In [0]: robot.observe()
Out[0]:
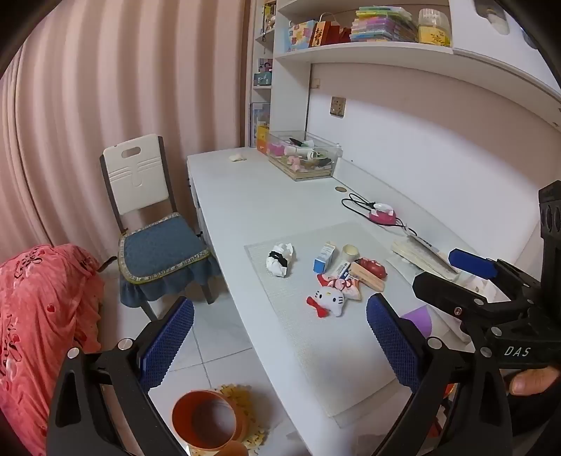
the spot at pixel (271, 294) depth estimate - 394 mm
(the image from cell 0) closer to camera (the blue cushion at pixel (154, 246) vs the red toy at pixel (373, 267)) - the red toy
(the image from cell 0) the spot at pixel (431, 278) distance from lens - 109 mm
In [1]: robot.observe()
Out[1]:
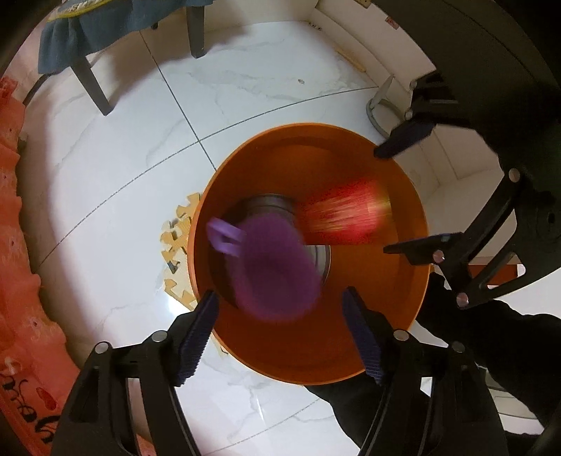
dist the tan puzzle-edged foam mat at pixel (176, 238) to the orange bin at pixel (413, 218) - 388 mm
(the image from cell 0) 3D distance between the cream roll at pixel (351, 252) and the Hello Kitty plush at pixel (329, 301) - 159 mm
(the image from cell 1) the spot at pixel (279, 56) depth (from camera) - 526 mm
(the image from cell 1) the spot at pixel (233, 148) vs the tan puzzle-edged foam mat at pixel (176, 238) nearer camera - the tan puzzle-edged foam mat at pixel (176, 238)
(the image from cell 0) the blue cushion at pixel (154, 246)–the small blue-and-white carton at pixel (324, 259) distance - 794 mm
